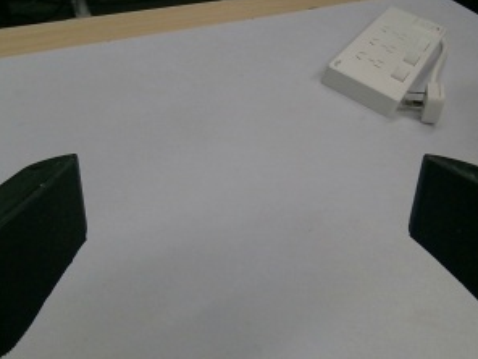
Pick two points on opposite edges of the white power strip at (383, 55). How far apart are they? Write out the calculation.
Real size ≈ 8.8 cm
Edge pixels: (357, 37), (415, 78)
Size in pixels = √((415 − 357)² + (78 − 37)²) = 71 px
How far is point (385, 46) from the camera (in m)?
0.432
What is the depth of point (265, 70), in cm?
41.1
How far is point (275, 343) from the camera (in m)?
0.220
